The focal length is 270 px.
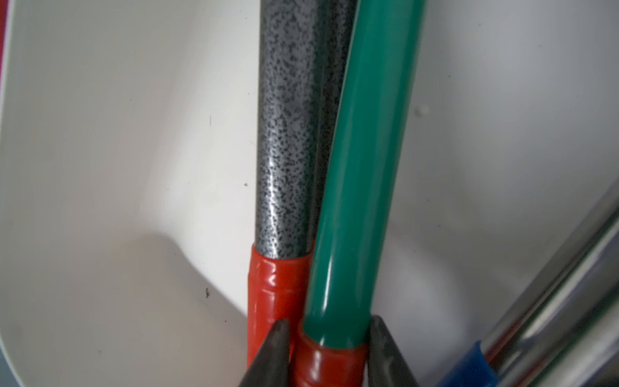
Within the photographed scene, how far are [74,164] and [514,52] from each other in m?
0.20

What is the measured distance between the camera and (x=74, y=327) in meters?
0.15

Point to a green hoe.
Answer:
(368, 147)

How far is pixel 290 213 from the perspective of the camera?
0.302ft

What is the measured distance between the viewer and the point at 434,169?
0.12m

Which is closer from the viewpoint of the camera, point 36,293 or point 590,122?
point 590,122

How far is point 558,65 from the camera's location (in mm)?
93

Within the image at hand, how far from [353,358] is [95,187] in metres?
0.15

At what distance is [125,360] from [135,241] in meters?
0.06

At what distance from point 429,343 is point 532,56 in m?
0.13

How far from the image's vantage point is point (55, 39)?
10.3cm

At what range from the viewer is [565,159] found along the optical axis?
0.321 ft

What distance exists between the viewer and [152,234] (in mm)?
180

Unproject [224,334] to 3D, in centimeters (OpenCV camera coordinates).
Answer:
(-5.3, 8.3, 17.8)

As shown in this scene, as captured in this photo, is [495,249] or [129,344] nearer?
[495,249]

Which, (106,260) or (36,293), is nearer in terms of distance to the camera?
(36,293)

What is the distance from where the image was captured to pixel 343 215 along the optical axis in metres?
0.08

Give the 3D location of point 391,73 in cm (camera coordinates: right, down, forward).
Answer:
(2.3, -3.1, 7.2)
